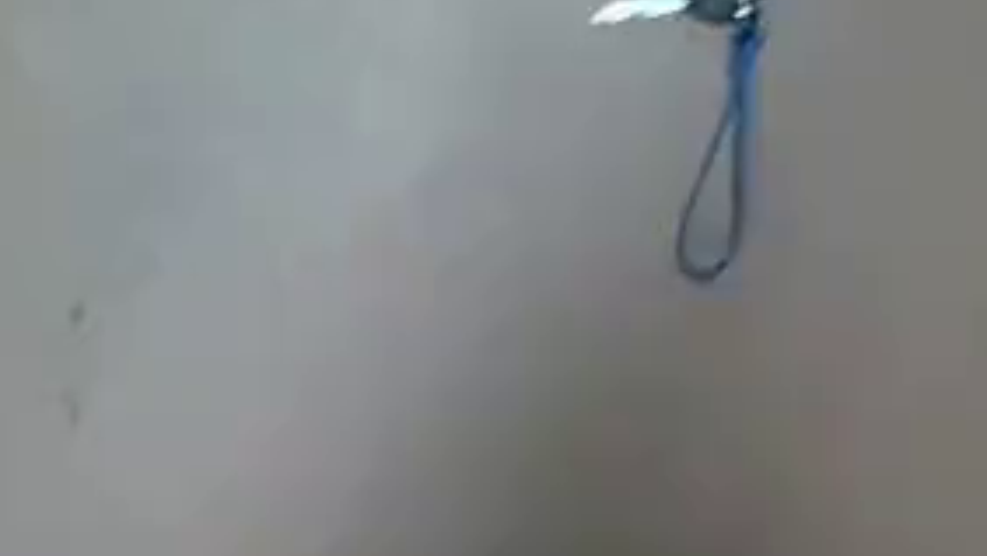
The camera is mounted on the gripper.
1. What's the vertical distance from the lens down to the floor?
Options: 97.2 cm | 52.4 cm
52.4 cm
